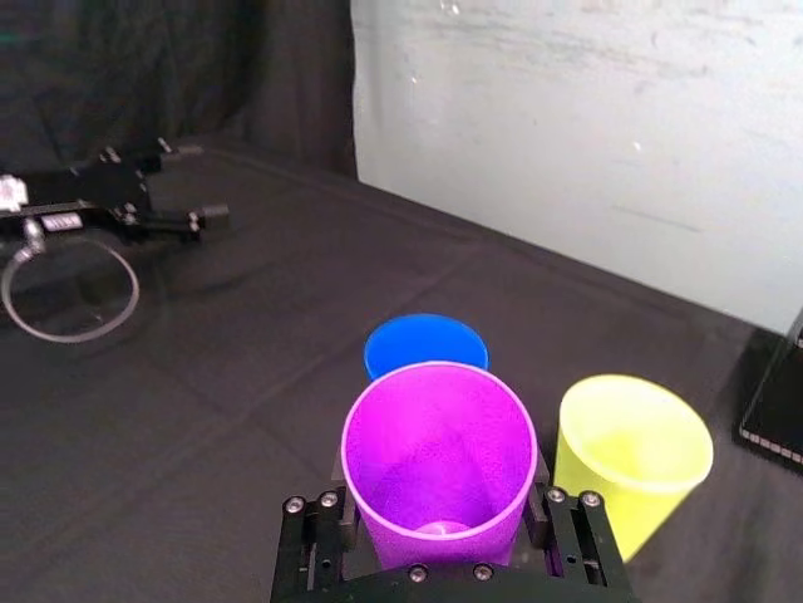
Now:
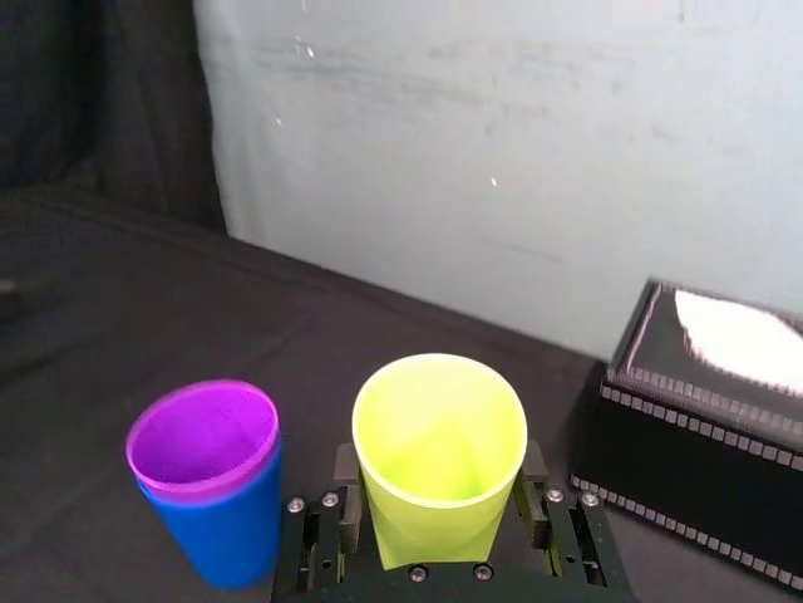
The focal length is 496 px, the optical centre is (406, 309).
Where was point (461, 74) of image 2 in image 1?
[616, 31]
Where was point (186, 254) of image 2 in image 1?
[337, 200]
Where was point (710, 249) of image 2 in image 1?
out of view
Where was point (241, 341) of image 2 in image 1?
[398, 279]
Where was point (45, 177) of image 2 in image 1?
[206, 127]
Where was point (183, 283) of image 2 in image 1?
[339, 225]
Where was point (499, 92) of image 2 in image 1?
[657, 50]
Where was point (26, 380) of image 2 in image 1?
[221, 296]
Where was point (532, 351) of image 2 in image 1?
[684, 311]
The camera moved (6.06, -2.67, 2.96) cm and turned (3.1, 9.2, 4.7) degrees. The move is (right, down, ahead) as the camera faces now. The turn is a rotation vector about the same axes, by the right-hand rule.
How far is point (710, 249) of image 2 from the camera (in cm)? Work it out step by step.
Match in image 1: out of view, so can't triangulate
Depth ≈ 56.7 cm
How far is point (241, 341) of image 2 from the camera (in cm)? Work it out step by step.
Match in image 1: (398, 279)
Lens distortion: small
With the camera's turn undone = (398, 279) rotated by (-3.1, -9.2, -4.7) degrees = (316, 310)
Shift in x = 316 - 241 = 75 px
Pixels from centre = 316 - 406 = -90 px
Depth = (focal length * move right - pixels from centre * move ahead) / shift = (496 * 6.06 - (-90) * 2.96) / 75 = (3005.76 - (-266.4)) / 75 = 3272.16 / 75 = 43.6 cm
